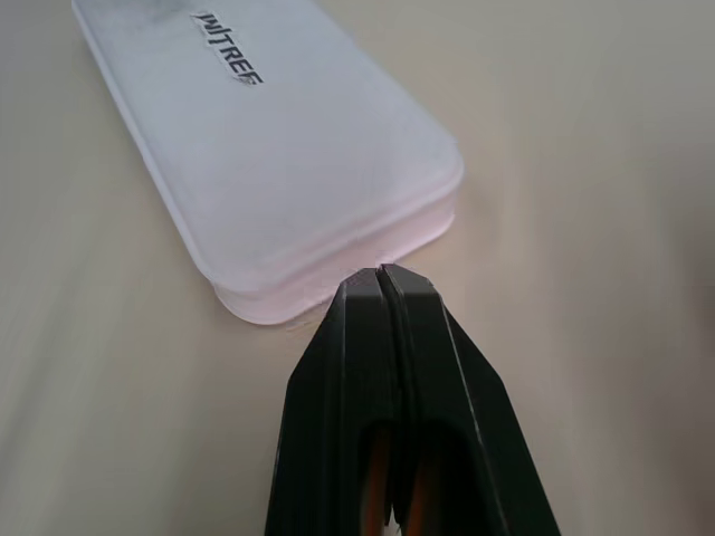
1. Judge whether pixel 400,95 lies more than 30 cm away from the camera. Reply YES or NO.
NO
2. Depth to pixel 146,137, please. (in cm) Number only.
12.5
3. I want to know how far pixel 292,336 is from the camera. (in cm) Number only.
11.2
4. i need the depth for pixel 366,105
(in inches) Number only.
4.8
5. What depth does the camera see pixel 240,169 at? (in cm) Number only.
11.3
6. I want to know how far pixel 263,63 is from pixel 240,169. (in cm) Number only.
4.5
